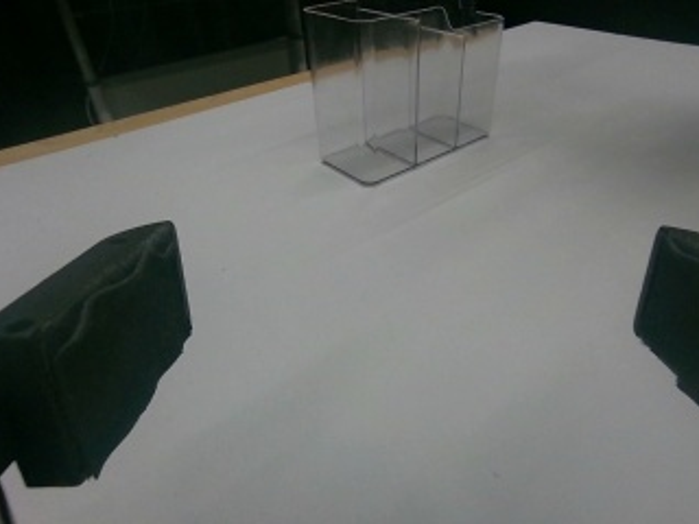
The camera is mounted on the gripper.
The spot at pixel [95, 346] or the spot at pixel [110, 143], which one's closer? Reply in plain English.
The spot at pixel [95, 346] is closest.

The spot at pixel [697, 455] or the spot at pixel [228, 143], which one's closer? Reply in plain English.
The spot at pixel [697, 455] is closest.

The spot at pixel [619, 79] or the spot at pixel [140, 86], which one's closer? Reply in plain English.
The spot at pixel [619, 79] is closest.

